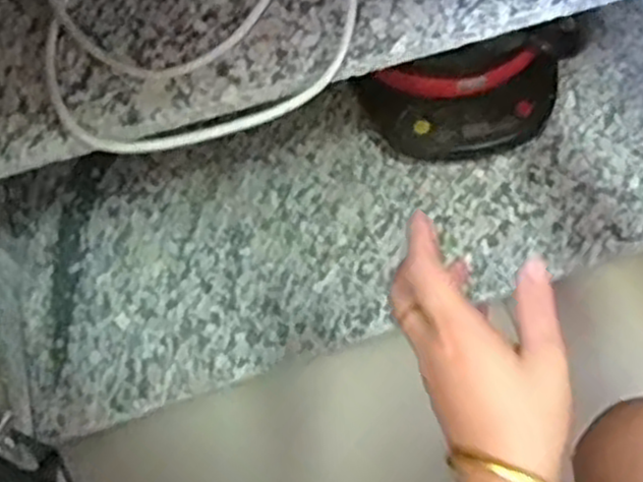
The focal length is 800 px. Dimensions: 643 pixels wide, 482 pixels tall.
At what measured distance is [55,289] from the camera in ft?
2.520

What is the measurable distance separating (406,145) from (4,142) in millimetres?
378

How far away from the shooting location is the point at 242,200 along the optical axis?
78.1cm

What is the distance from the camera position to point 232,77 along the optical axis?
20.14 inches

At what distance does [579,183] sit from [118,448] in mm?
525

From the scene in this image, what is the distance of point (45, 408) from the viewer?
2.343ft

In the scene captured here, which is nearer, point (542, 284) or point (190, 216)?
point (542, 284)

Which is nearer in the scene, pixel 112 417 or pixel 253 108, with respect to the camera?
pixel 253 108

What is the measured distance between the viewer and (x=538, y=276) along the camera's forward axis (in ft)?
1.257

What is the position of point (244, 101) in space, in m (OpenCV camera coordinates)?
(-0.048, -0.090, 0.508)

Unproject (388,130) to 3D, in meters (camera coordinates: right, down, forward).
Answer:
(0.064, -0.107, 0.758)

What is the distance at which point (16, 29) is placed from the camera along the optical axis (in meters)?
0.545

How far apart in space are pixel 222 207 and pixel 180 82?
0.901 feet

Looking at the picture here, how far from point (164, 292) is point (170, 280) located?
0.013 m

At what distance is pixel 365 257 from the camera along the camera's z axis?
74.4 centimetres

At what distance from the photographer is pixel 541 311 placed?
0.374 meters

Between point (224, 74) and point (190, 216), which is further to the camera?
point (190, 216)

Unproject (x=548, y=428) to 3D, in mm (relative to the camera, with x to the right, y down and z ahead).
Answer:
(99, 81, 349)

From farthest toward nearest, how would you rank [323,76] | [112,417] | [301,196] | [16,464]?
[301,196] > [112,417] > [16,464] > [323,76]

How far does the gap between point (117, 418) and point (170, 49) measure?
1.103 feet

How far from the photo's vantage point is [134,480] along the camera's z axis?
840 mm

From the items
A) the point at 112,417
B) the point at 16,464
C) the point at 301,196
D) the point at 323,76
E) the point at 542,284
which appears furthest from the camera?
the point at 301,196

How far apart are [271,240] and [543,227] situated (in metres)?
0.257
